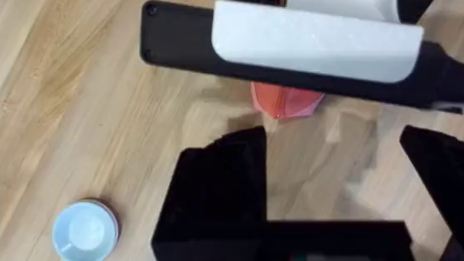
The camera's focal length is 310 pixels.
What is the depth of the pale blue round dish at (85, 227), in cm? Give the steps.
Real size: about 8.3 cm
Edges: (52, 230), (118, 230)
Apparent size = 118 - 52 = 66 px
Depth = focal length * real size / apparent size = 310 * 8.3 / 66 = 39.0 cm
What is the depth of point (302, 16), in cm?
12.9
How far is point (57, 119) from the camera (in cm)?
39.9
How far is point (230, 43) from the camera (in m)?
0.135
